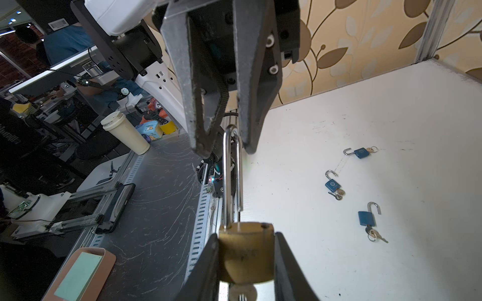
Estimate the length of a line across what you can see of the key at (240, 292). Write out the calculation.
Real span ≈ 1.5 cm
Edge pixels: (228, 292), (257, 292)
Span in the image = 257 − 228 = 29 px
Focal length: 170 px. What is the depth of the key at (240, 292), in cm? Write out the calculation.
Depth = focal length × real span / span in the image = 170 × 1.5 / 29 = 8.8 cm
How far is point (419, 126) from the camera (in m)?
0.443
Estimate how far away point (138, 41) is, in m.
0.340
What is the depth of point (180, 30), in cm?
10.5
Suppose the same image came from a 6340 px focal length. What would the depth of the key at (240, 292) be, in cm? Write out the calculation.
Depth = focal length × real span / span in the image = 6340 × 1.5 / 29 = 327.9 cm
